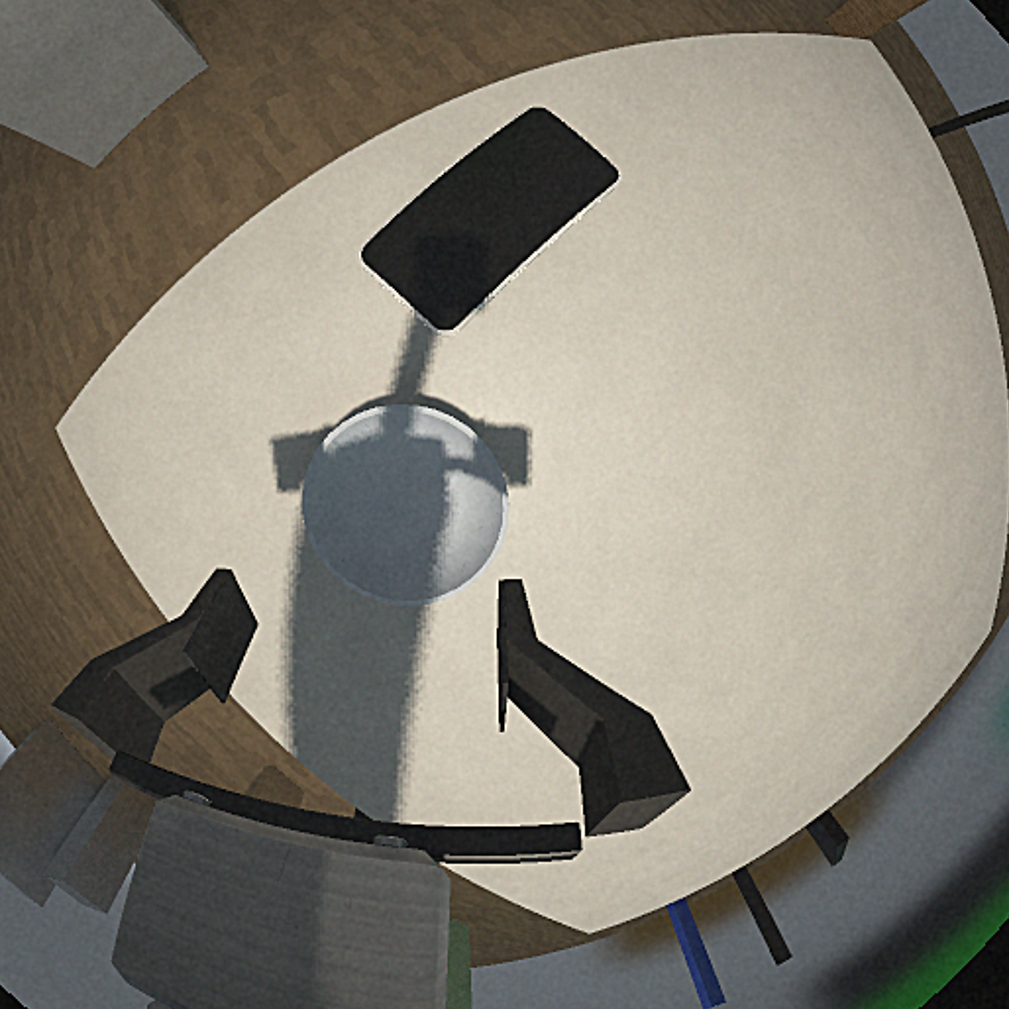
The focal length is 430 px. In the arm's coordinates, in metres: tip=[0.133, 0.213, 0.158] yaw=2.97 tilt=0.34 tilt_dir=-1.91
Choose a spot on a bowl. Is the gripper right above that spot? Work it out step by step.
Bowl: pixel (405, 505)
Spot straight below the gripper: (411, 489)
Offset right in the image ≈ -0.004 m
Offset up in the image ≈ -0.009 m
Image right, in the arm's axes = (cos(yaw), sin(yaw)) = (cos(2.97), sin(2.97)) = (-0.985, 0.171)
Image up, in the arm's axes = (-sin(yaw), cos(yaw)) = (-0.171, -0.985)
Move = offset right · image right + offset up · image up = -0.004 · (-0.985, 0.171) + (-0.009) · (-0.171, -0.985) = (0.005, 0.008) m
New position = tip + move = (0.133, 0.213) + (0.005, 0.008) = (0.138, 0.221) m
Length of the move = √(0.005² + 0.008²) = 0.009 m
Lined up (within 0.02 m)? 0.009 < 0.02, so yes
